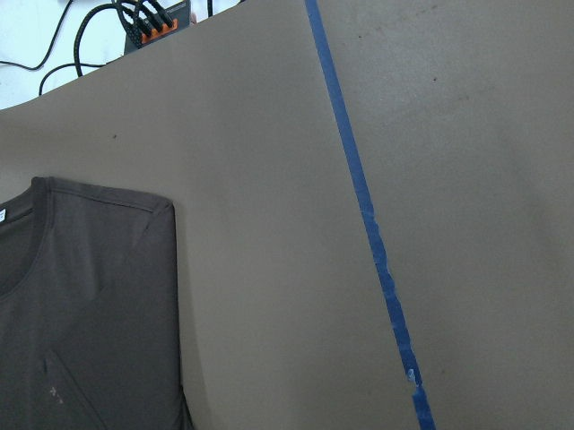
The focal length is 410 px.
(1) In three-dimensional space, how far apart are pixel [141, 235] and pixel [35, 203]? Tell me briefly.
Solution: Straight line: 0.130 m.
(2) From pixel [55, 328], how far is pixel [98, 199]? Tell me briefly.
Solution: Looks like 0.129 m.
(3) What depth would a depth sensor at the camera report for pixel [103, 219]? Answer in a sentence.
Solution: Its depth is about 0.394 m.
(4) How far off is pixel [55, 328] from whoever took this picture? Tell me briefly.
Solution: About 0.393 m from the camera.
